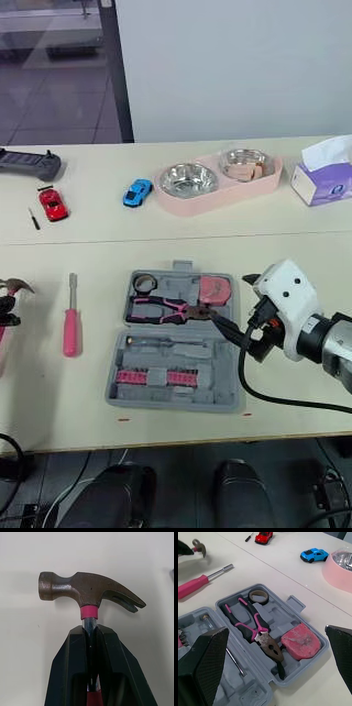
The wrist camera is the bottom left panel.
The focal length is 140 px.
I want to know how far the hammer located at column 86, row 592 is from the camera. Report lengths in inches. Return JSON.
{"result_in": 3.9}
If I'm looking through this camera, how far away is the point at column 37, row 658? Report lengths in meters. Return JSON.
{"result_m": 0.103}
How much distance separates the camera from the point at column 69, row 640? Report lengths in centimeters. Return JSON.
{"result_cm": 7.3}
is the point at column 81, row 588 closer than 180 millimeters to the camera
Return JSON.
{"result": true}
